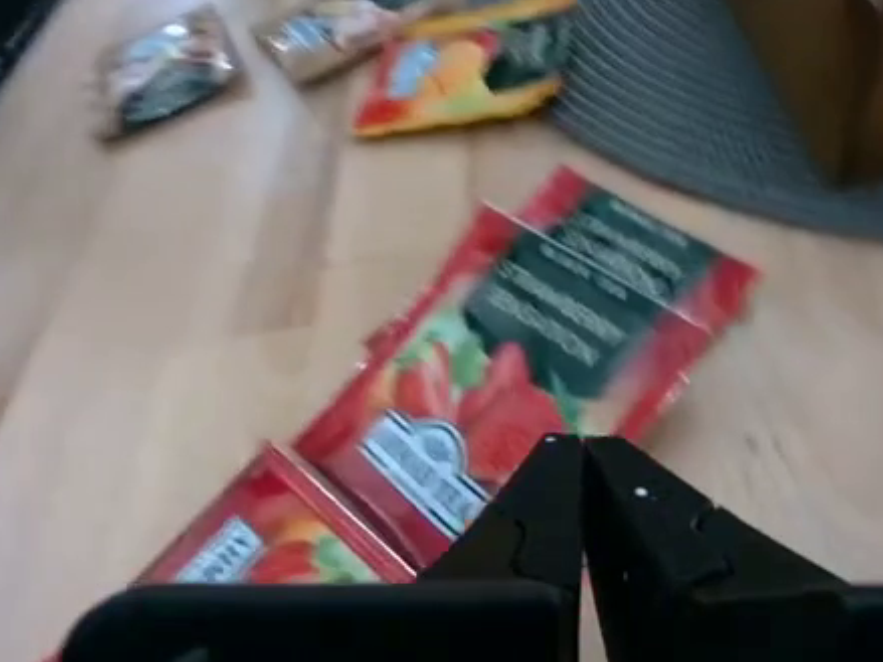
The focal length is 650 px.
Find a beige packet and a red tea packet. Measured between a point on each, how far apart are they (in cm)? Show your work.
Beige packet: at (340, 23), depth ~ 26.4 cm
Red tea packet: at (534, 351), depth ~ 14.3 cm
Gap in the image plane ~ 15.1 cm
Depth gap = 26.4 - 14.3 = 12.1 cm
Distance = sqrt(gap in the image plane**2 + depth gap**2) = sqrt(15.1**2 + 12.1**2) = 19.3 cm
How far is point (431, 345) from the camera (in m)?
0.153
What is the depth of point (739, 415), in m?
0.138
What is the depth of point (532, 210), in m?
0.183
